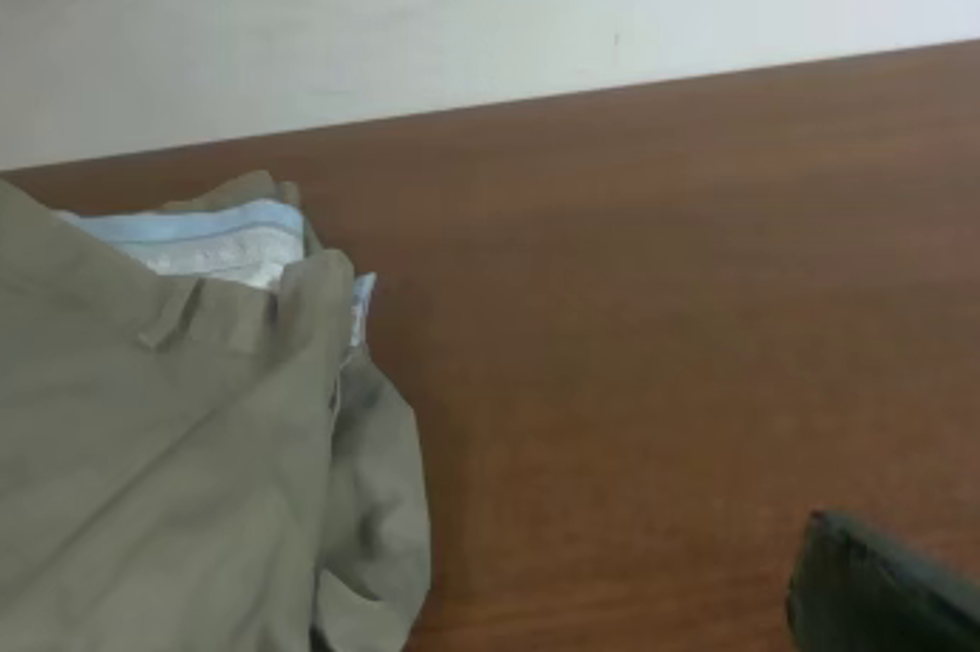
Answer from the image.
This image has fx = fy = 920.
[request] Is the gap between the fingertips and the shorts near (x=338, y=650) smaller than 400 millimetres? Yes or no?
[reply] yes
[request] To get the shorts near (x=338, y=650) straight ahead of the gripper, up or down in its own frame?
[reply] down
